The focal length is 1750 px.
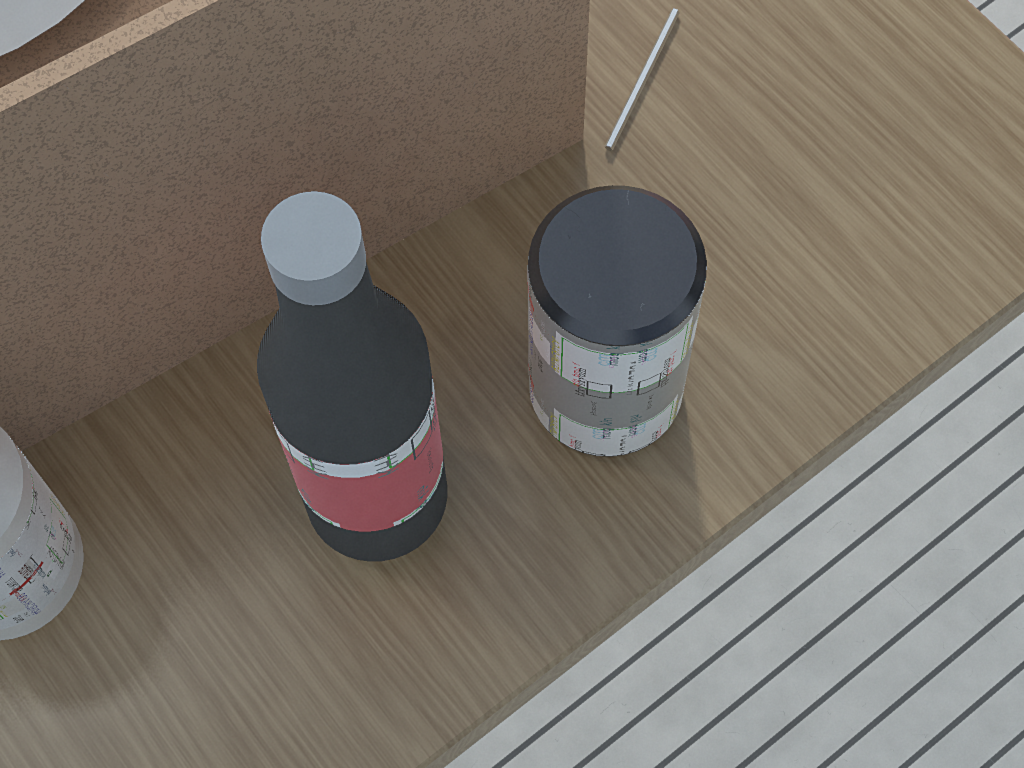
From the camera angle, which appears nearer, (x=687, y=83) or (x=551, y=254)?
(x=551, y=254)

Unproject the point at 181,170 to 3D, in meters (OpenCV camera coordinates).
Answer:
(-0.121, -0.078, 0.639)

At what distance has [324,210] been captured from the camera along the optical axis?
527 millimetres

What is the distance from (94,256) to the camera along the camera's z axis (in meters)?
0.654

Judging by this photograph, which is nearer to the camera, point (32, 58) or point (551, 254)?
point (551, 254)

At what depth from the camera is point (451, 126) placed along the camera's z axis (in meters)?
0.724

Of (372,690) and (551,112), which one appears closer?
(372,690)

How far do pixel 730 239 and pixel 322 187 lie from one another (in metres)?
0.190

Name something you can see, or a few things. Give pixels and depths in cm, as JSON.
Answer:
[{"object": "bottle", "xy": [349, 386], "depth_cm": 57.8}]

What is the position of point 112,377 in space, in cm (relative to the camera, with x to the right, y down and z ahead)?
(-16.8, -0.3, 73.7)

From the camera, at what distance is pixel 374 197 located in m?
0.737

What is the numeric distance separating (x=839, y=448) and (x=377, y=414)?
0.248 m

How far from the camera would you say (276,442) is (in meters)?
0.746

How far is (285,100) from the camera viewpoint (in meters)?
0.640

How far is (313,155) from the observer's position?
0.682 metres

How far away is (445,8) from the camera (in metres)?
0.649

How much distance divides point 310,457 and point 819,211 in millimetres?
287

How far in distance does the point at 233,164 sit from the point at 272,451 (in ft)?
0.466
